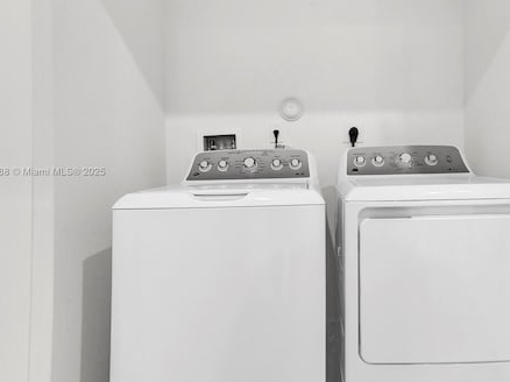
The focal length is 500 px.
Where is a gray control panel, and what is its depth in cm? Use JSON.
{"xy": [249, 164], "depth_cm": 240.3}
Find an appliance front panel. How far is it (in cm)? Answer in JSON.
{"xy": [452, 287], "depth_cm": 173.2}
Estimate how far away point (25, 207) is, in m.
1.687
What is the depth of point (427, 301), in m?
1.734
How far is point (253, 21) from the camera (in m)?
2.781
